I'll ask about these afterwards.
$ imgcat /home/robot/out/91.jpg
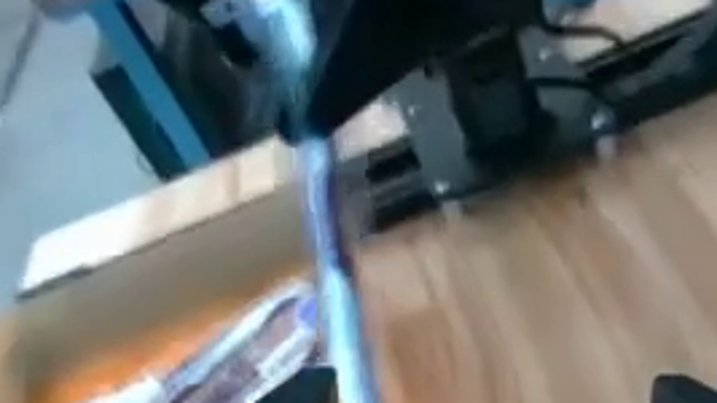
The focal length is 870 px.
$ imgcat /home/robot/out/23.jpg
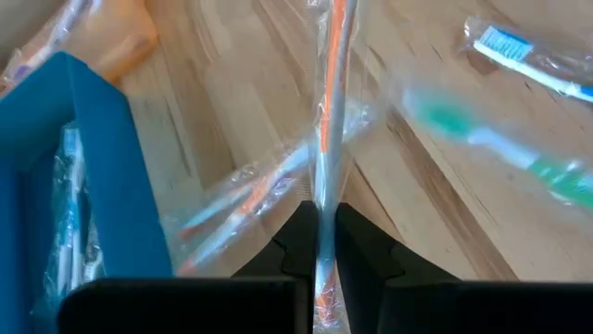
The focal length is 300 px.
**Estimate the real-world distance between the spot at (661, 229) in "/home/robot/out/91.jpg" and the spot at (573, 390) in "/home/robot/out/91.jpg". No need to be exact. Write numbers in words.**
Twelve centimetres.

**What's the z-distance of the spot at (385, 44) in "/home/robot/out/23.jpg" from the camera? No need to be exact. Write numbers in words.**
Twenty-three centimetres.

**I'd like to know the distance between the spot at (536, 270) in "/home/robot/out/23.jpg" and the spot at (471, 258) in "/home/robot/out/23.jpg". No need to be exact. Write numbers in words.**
Three centimetres.

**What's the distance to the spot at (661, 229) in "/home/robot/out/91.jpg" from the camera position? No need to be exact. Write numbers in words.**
Forty-nine centimetres.

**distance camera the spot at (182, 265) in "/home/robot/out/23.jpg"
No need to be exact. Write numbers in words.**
Twenty-five centimetres.

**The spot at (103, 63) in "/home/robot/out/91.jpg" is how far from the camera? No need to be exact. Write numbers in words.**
Two hundred fourteen centimetres.

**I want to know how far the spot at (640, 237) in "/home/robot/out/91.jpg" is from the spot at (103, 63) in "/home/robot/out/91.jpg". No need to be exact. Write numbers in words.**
One hundred eighty-five centimetres.

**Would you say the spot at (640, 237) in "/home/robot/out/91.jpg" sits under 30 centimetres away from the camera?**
No.

